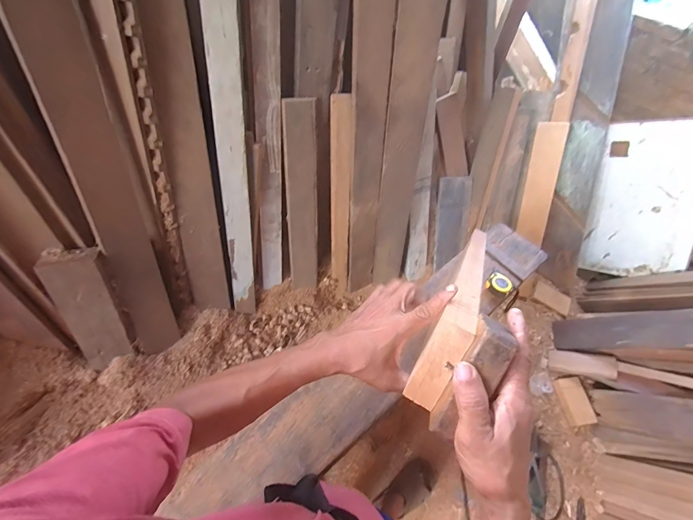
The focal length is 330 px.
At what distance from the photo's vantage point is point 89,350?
97.3 cm

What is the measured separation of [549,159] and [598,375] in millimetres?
857

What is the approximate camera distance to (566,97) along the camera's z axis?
119.4 cm

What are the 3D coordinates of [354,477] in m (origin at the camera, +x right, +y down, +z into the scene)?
(0.029, 0.785, 1.229)

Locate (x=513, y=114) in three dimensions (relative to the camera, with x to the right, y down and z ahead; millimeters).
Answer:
(603, -527, 1175)

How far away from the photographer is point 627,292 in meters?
1.415

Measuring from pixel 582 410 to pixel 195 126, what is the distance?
1677 millimetres

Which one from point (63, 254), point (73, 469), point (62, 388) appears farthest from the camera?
point (62, 388)

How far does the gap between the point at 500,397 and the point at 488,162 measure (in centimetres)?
117.0

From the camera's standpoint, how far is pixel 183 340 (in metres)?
1.139

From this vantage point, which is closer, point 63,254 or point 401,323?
point 401,323

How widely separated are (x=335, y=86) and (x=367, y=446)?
1264 millimetres

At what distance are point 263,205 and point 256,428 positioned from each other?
2.156 ft

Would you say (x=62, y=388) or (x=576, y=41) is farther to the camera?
(x=576, y=41)

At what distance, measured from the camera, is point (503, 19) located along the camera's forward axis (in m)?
1.159

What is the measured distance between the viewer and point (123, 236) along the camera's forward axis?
922 mm

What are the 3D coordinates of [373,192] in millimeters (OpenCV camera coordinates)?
(98, -245, 1195)

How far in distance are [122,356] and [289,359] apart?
87.0 centimetres

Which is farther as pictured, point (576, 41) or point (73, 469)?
point (576, 41)

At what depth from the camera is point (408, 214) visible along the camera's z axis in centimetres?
127.0

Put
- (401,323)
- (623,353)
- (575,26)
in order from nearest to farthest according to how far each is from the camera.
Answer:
(401,323)
(575,26)
(623,353)

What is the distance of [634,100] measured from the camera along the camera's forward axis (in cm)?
121.8

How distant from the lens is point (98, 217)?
34.70 inches
